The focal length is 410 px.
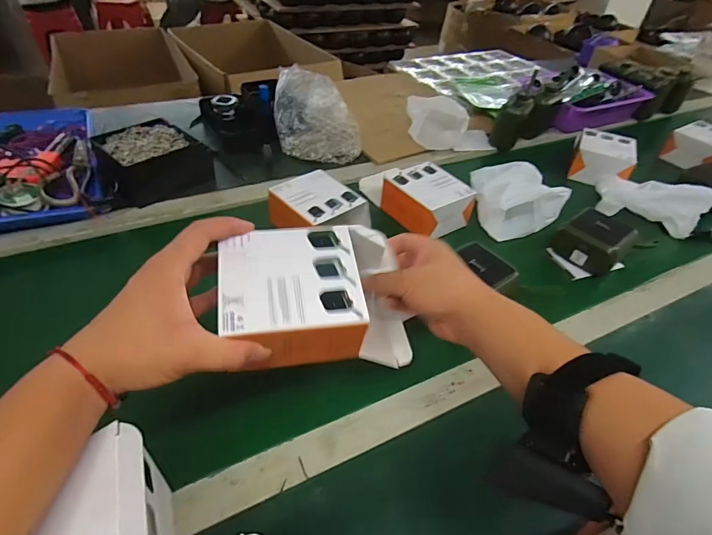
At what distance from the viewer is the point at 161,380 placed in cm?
26.6

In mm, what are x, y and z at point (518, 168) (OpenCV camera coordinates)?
(288, -174, 731)

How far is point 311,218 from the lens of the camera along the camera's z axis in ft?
1.836

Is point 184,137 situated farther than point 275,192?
Yes

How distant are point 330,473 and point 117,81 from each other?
1753 millimetres

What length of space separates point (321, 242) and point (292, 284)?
0.165 feet

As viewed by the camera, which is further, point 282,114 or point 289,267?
point 282,114

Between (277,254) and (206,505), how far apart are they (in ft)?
0.708

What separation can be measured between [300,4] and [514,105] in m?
1.896

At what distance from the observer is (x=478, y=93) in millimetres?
1019

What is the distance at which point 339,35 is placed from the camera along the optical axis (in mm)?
2414

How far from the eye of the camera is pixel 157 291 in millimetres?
276

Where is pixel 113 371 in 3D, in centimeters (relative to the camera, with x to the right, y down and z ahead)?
(-14.6, 6.2, 24.8)

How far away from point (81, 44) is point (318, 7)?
1.282 metres

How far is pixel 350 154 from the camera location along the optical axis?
31.15 inches

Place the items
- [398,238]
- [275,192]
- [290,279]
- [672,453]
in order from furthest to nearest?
[275,192]
[398,238]
[290,279]
[672,453]

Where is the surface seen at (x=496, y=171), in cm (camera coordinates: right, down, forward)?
(25.5, -17.4, 75.0)

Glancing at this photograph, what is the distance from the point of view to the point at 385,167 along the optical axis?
787 millimetres

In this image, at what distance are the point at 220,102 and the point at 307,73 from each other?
192 mm

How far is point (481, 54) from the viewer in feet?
4.463

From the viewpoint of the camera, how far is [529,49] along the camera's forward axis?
2116mm

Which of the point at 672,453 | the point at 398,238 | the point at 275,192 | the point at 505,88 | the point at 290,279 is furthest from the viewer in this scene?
the point at 505,88

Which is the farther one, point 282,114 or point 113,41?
point 113,41
